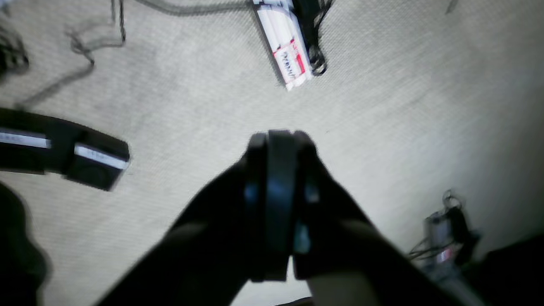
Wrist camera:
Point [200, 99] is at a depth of 405 mm.
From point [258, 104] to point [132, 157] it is 165 mm.
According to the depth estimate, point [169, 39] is 362 mm from the camera.
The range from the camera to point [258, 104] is 433 mm.
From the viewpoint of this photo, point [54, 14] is 319 mm away.
